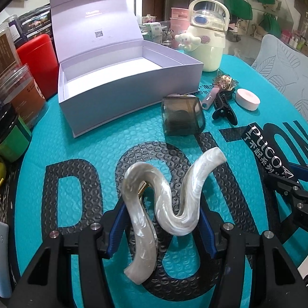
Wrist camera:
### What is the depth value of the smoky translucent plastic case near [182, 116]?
150mm

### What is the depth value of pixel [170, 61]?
259mm

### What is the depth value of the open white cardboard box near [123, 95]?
173mm

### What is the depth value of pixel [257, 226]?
109mm

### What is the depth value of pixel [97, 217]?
120mm

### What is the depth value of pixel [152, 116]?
196mm

